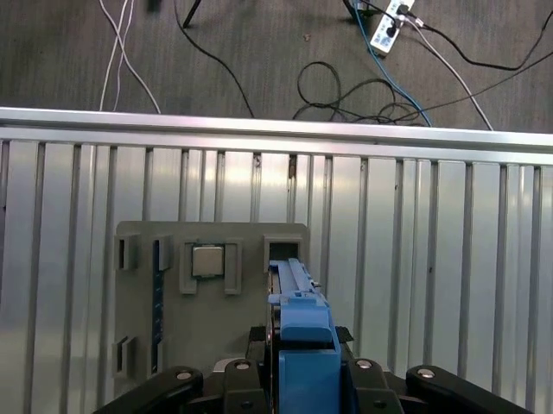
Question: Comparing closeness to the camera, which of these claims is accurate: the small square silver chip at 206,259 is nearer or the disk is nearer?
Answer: The disk is nearer.

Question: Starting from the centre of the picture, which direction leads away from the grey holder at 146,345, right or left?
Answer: Right.

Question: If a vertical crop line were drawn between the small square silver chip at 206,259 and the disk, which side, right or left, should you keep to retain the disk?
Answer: Right.

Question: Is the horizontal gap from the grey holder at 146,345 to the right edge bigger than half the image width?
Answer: Yes.

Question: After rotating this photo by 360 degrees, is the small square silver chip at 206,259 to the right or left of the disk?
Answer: Left.

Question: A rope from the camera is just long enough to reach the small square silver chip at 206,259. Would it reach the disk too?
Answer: Yes.

